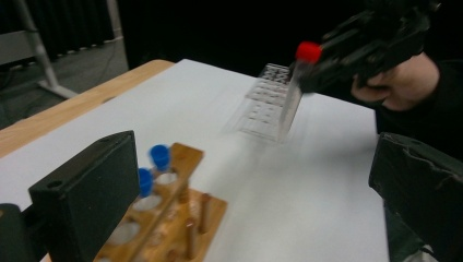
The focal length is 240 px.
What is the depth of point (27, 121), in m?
0.422
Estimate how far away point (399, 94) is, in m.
0.282
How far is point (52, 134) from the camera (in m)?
0.374
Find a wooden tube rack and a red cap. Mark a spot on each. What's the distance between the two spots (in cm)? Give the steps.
Wooden tube rack: at (177, 226), depth ~ 25.5 cm
Red cap: at (309, 50), depth ~ 22.0 cm
Offset in the image plane ~ 22.1 cm
Depth offset = 25.5 - 22.0 = 3.5 cm
Total distance = sqrt(offset in the image plane**2 + depth offset**2) = sqrt(22.1**2 + 3.5**2) = 22.4 cm
